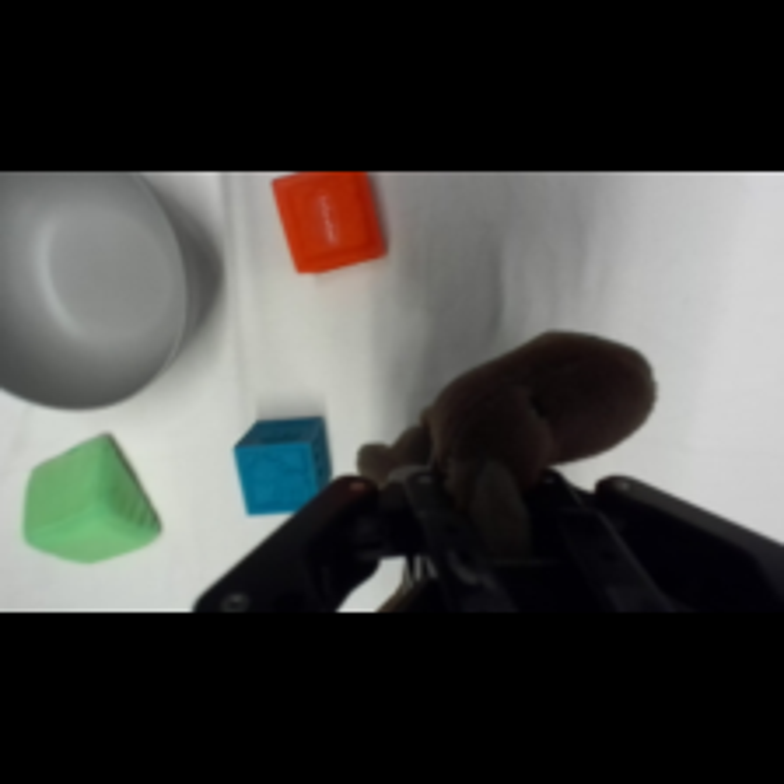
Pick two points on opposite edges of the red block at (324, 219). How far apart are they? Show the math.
True span ≈ 5.6 cm
Edges: (286, 229), (377, 206)
Span in the image = √((377 − 286)² + (229 − 206)²) = 94 px
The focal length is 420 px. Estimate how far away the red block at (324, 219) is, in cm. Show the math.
Distance = focal length × true span ÷ span in the image = 420 × 5.6 ÷ 94 = 25.0 cm
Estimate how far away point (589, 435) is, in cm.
12.6
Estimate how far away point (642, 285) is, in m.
0.303
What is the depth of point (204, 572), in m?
0.386
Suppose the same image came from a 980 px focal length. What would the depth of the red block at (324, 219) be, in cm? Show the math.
Distance = focal length × true span ÷ span in the image = 980 × 5.6 ÷ 94 = 58.4 cm
